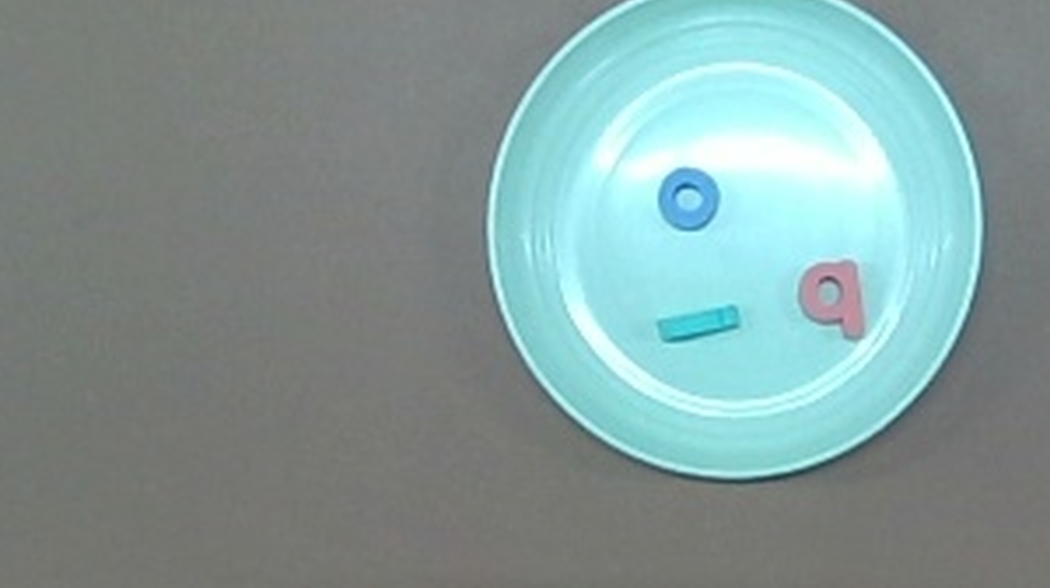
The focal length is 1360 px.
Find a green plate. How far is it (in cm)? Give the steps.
Pixel: (740, 155)
Edge pixels: (560, 52), (908, 401)
Size in the image = sqrt((908 - 560)**2 + (401 - 52)**2) = 493 px
Physical size ~ 19.7 cm
Distance from the camera = focal length * physical size / size in the image = 1360 * 19.7 / 493 = 54.3 cm
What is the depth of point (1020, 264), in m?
0.563
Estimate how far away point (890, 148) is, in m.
0.550
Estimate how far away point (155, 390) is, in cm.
58.5
